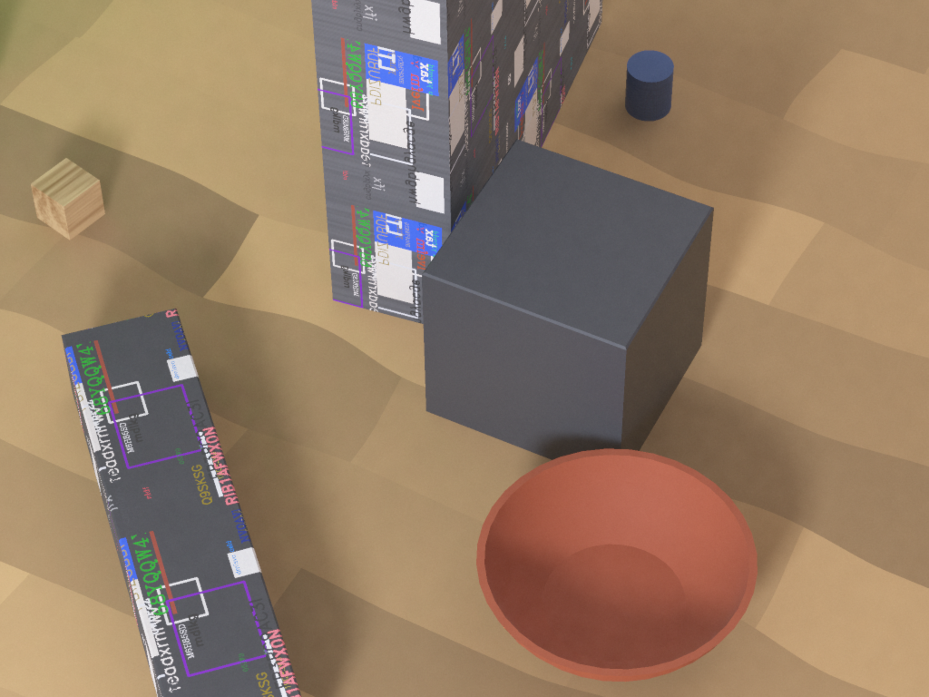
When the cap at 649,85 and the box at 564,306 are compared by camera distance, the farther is the cap.
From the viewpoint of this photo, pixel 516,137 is 108.4 centimetres away.
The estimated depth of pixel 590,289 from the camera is 96.8 centimetres.
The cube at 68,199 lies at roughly 108.8 centimetres from the camera.
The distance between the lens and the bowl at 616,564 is 98.2 centimetres.
